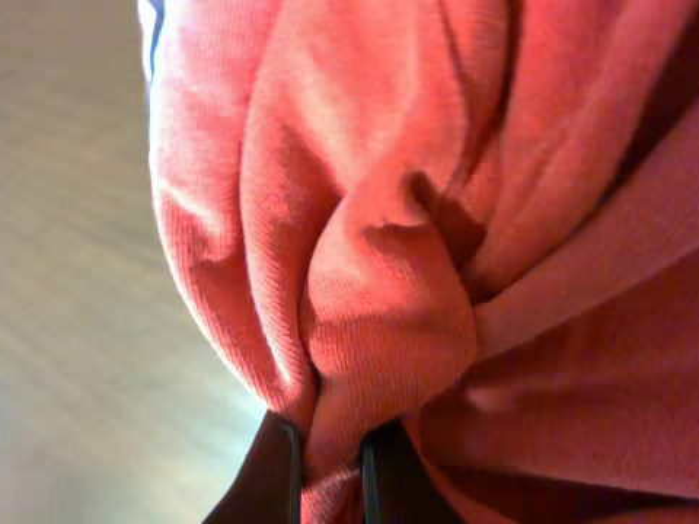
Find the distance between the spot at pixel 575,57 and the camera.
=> 70 millimetres
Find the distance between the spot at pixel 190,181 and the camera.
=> 86 millimetres
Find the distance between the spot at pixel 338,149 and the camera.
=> 80 millimetres
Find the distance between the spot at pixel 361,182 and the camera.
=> 79 millimetres
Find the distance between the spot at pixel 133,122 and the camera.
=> 117 millimetres
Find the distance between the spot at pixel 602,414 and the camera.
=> 80 millimetres
